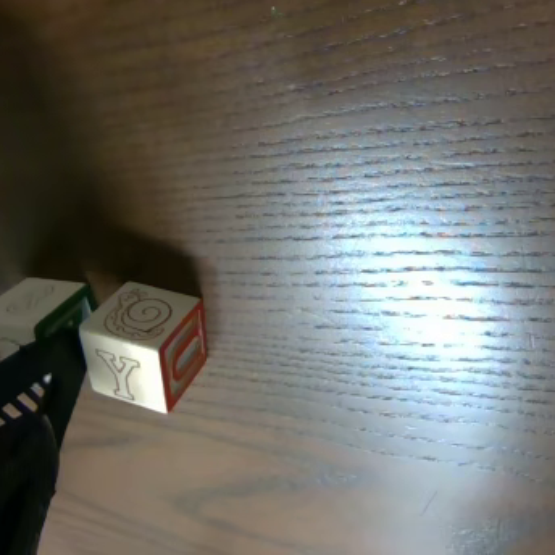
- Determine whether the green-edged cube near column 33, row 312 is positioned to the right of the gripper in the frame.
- no
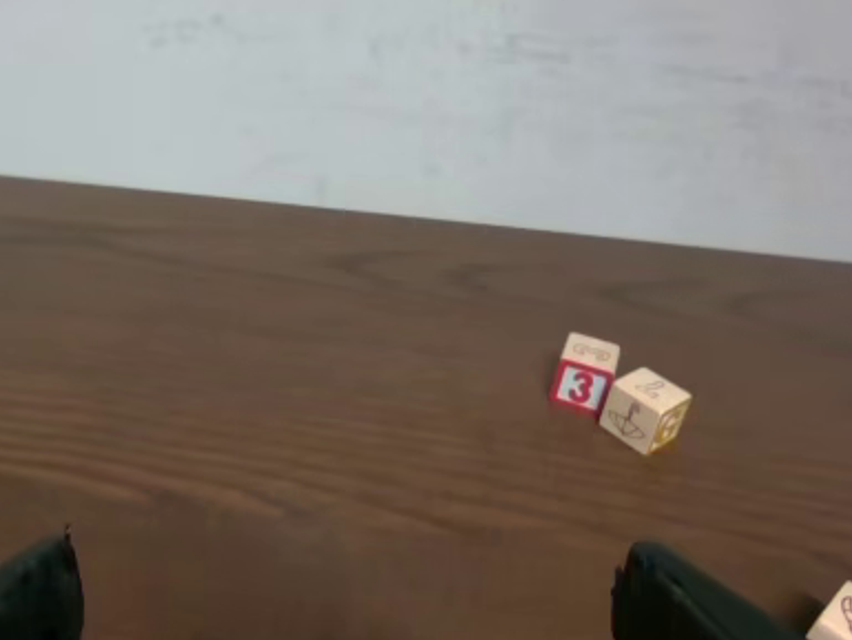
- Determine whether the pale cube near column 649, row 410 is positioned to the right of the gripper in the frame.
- yes
